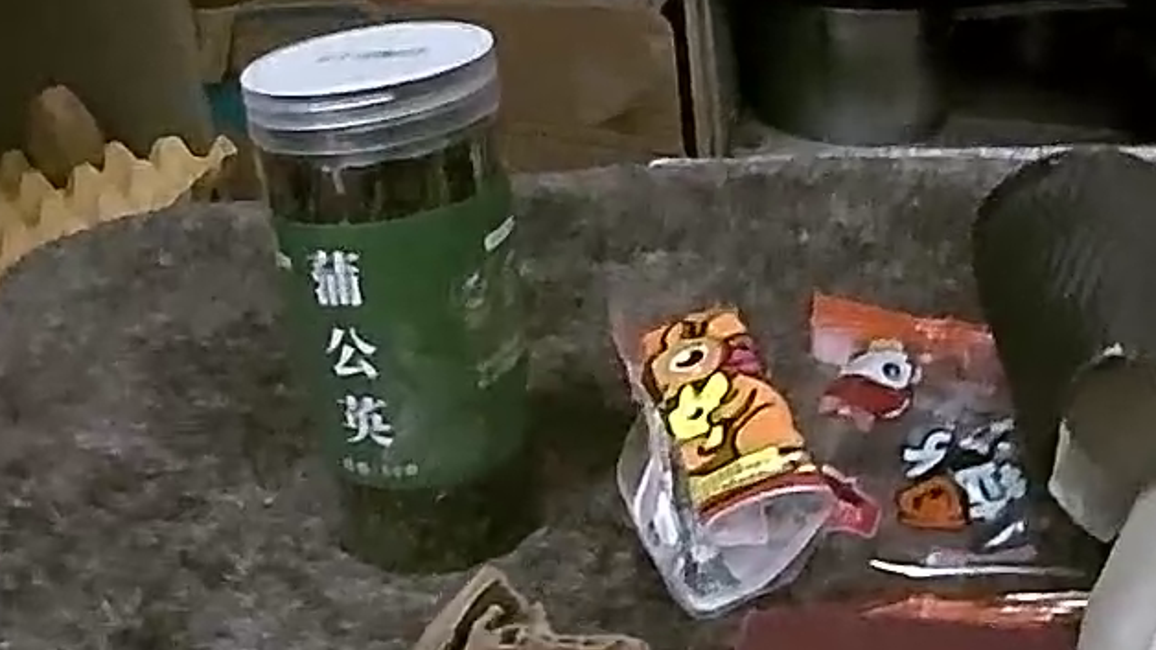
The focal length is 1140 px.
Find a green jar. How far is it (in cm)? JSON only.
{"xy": [370, 131], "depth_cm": 23.2}
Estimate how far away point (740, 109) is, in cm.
92.5
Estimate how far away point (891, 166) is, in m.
0.44
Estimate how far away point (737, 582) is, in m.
0.26
